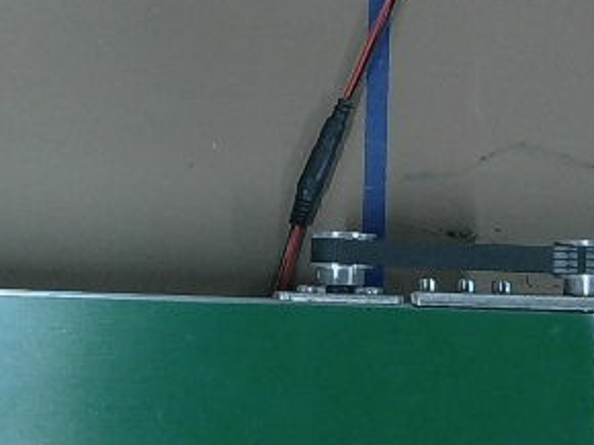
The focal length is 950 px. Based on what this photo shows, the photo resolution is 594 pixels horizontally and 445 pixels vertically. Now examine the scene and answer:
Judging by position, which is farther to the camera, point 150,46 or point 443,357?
point 150,46

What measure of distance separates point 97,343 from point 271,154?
11.8 centimetres

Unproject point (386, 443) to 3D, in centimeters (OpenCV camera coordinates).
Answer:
(3.4, 8.4, 35.7)

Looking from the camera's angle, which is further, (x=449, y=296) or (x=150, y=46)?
(x=150, y=46)

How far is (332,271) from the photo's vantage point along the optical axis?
0.379 m

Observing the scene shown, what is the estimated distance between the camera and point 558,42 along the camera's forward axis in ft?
1.398

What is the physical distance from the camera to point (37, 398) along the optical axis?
365 mm

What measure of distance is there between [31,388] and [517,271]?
0.192m

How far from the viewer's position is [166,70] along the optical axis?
0.430 meters

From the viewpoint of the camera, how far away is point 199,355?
1.188 feet

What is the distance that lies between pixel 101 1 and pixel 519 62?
19.1 cm

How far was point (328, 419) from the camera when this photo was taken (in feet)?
1.176

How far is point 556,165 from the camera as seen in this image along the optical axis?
0.423 meters

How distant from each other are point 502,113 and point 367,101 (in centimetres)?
6.2

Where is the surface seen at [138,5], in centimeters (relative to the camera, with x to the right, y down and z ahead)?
(-7.1, -9.8, 43.2)

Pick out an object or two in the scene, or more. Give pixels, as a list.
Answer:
- red wire (388, 9)

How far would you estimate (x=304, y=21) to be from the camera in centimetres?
43.0
